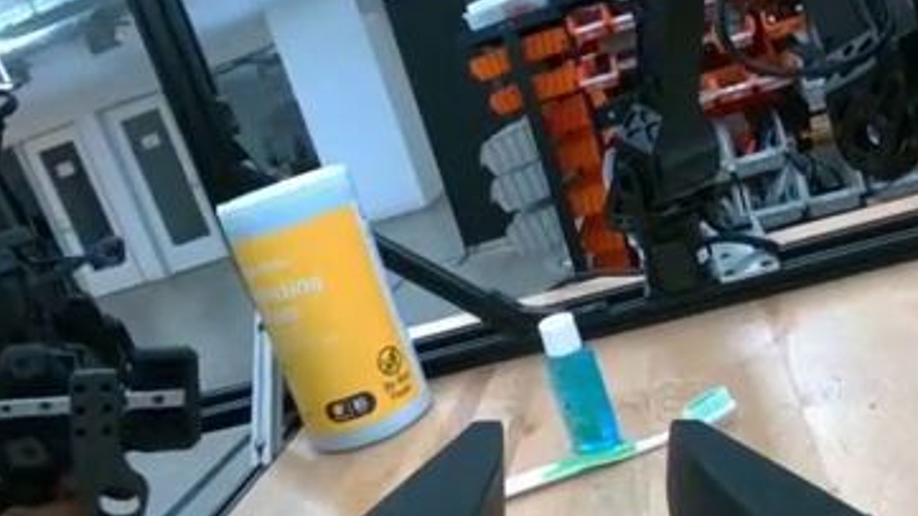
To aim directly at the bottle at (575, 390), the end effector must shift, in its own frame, down.
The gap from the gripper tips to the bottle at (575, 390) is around 0.41 m.
